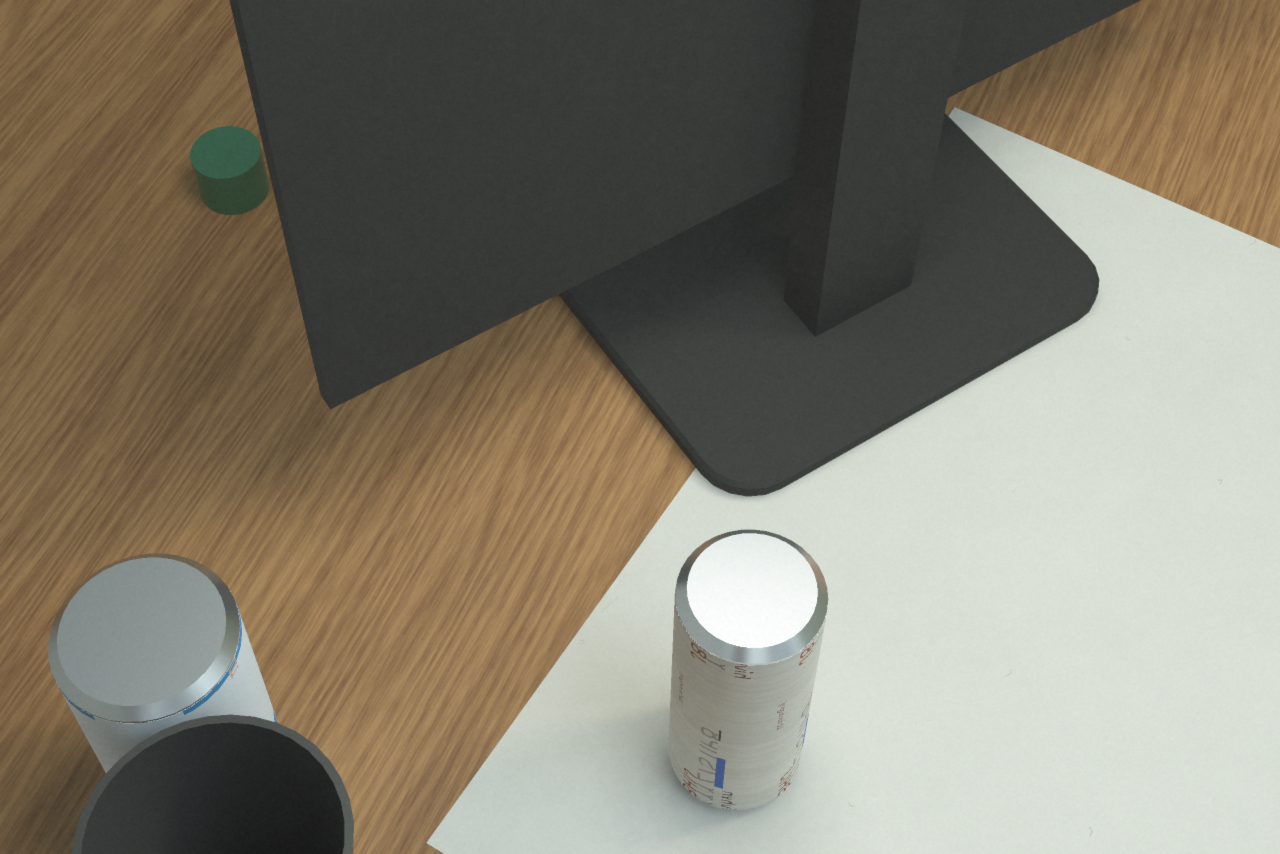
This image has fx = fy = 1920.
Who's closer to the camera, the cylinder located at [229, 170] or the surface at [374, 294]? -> surface at [374, 294]
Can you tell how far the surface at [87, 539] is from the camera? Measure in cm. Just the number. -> 83
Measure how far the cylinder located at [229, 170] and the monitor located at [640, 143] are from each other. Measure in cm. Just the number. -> 26
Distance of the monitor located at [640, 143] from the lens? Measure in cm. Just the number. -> 74
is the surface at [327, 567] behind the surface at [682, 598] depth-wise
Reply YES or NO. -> YES
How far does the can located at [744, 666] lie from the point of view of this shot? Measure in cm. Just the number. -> 65
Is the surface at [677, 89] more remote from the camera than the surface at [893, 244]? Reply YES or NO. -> NO
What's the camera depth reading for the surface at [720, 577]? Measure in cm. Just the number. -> 66
